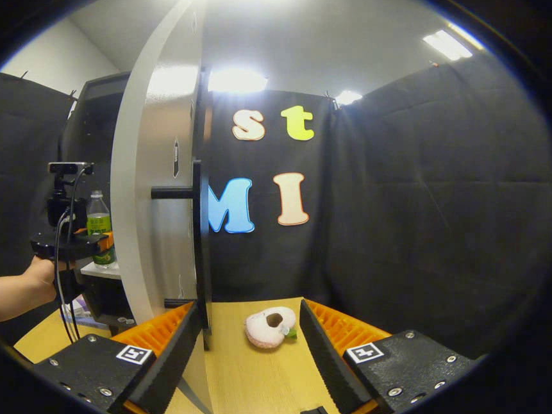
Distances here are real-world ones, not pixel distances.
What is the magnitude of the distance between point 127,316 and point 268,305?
0.572m

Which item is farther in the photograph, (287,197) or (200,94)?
(287,197)

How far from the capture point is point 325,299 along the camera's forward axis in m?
1.021

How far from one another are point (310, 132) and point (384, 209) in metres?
0.683

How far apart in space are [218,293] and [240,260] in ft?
0.746

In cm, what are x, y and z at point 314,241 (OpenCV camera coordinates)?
(20.7, 20.4, 106.2)

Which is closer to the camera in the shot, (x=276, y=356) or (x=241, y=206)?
(x=276, y=356)

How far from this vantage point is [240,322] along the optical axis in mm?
650

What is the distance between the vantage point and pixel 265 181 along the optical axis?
103.1cm

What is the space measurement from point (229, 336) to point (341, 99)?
5.950 ft

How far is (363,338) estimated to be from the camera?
0.084 m

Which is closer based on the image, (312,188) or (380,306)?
(380,306)

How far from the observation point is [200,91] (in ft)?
1.317

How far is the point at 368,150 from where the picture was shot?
926 millimetres

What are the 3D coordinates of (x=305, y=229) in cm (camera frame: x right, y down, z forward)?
(15.5, 13.3, 105.5)

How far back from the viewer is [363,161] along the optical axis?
37.24 inches

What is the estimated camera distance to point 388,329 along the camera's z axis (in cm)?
63.0

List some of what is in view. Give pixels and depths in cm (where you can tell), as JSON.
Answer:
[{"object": "swung-out door", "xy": [150, 204]}, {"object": "table", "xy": [249, 373]}, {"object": "plush toy", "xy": [270, 327], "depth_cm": 53.9}]
